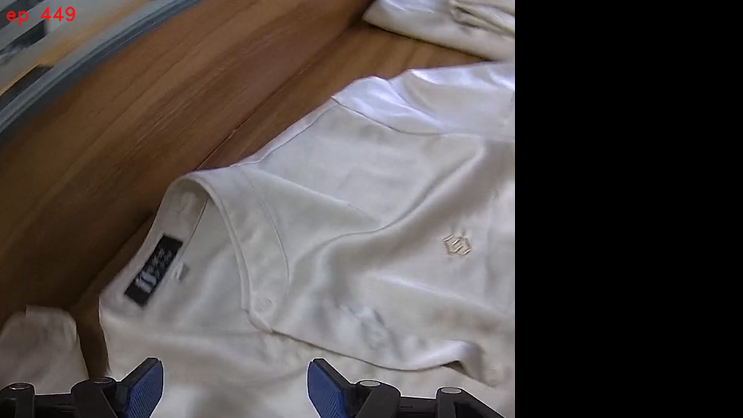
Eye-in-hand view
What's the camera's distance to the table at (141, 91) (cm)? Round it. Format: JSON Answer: {"value_cm": 26}
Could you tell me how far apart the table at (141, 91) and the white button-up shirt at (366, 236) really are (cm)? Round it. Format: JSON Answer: {"value_cm": 19}
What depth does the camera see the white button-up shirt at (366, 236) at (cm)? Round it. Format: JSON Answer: {"value_cm": 25}
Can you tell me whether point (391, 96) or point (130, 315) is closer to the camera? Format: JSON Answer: {"value": "point (130, 315)"}
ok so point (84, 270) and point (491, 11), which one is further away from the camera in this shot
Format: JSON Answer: {"value": "point (491, 11)"}
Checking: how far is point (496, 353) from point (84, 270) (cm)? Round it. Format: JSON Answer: {"value_cm": 29}
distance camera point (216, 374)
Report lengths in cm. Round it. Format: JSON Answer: {"value_cm": 20}
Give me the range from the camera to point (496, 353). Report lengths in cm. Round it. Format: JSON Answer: {"value_cm": 18}
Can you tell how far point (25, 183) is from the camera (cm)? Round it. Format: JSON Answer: {"value_cm": 20}
